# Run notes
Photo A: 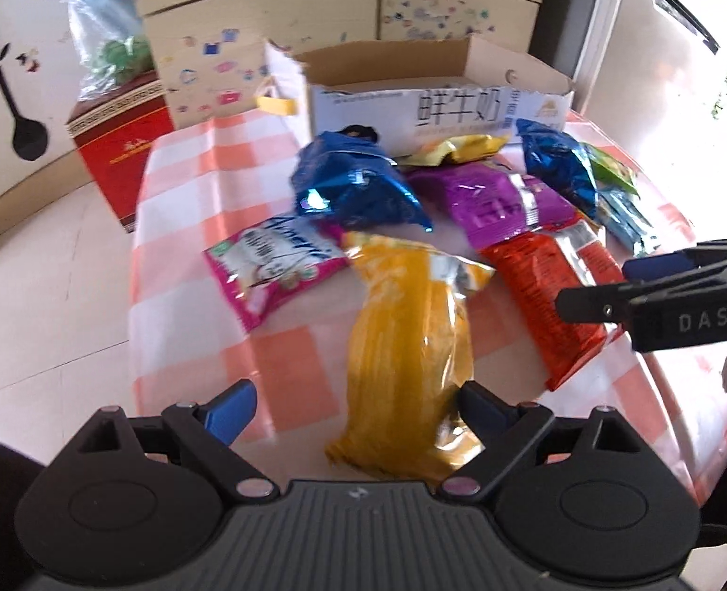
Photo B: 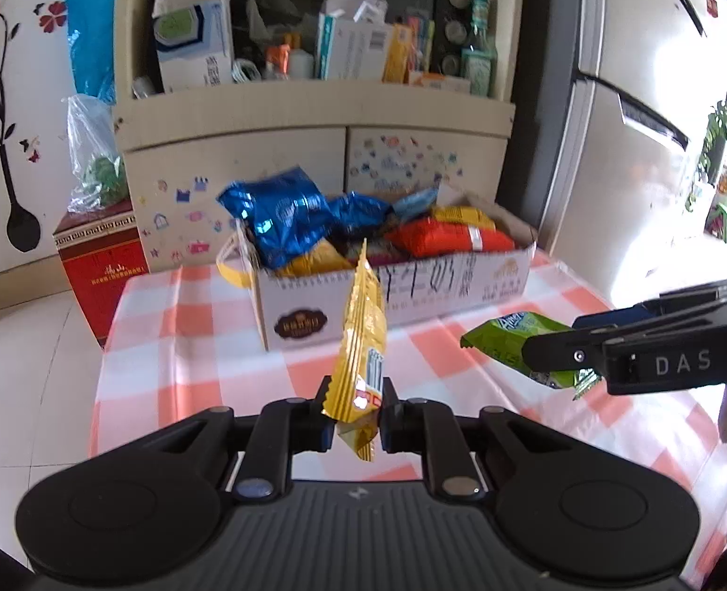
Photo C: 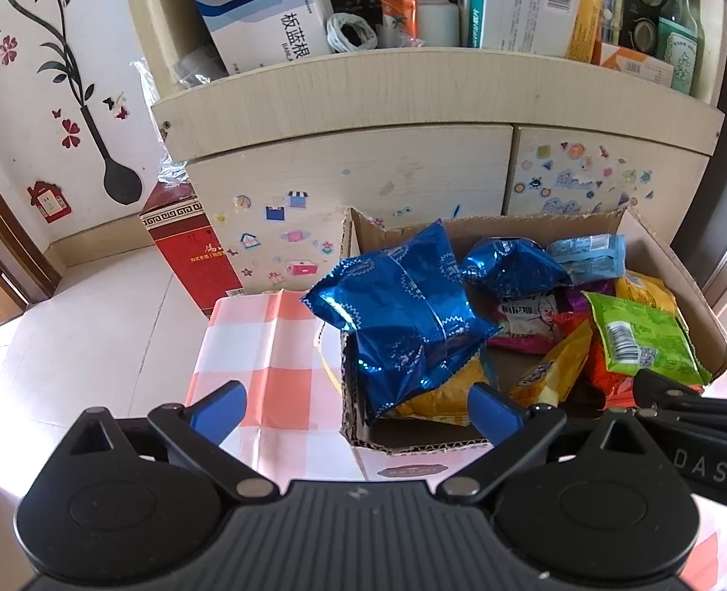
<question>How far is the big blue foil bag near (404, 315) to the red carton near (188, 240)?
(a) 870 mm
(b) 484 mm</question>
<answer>b</answer>
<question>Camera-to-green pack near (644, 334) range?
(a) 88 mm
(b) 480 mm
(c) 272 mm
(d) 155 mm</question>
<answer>d</answer>
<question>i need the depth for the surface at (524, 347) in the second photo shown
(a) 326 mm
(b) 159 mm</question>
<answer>b</answer>
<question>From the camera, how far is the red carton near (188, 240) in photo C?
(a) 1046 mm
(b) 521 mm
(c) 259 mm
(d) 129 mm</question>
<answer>b</answer>
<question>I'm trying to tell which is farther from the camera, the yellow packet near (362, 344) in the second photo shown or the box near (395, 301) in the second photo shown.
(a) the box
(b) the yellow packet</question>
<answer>a</answer>
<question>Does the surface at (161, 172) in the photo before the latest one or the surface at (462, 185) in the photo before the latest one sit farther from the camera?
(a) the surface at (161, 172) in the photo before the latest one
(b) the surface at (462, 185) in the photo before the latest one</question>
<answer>b</answer>
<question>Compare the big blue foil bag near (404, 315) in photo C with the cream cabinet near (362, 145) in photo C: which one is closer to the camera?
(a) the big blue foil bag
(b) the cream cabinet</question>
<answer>a</answer>
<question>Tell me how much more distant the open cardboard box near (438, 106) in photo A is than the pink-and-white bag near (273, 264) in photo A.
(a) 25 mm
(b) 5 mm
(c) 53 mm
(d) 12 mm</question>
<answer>c</answer>
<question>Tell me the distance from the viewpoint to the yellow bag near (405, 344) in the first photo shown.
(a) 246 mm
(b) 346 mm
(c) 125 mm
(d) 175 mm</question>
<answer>c</answer>
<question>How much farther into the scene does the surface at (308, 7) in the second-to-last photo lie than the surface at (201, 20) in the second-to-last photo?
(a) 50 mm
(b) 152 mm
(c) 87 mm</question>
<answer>c</answer>
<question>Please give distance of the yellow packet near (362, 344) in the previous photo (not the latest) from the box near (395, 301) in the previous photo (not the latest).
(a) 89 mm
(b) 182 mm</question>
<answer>b</answer>
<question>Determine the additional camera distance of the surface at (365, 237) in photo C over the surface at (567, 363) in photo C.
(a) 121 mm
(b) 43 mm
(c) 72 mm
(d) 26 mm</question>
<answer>a</answer>
